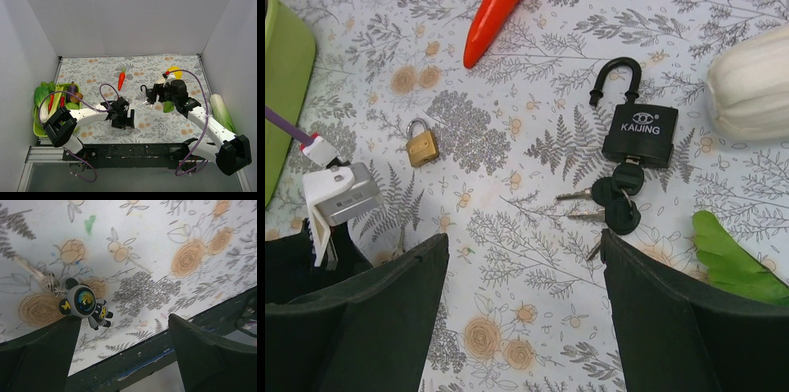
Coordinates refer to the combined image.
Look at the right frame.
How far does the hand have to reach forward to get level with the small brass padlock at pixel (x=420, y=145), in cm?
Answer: It's 20.4 cm.
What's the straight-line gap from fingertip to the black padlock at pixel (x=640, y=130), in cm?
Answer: My estimate: 17.1 cm.
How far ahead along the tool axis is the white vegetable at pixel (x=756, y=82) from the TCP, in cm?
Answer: Estimated 10.8 cm.
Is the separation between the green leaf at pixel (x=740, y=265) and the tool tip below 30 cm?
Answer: Yes
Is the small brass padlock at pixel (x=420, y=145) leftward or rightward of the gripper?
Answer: For the small brass padlock at pixel (x=420, y=145), it's left.
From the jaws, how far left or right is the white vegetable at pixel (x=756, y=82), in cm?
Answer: Roughly 14.8 cm to the right.
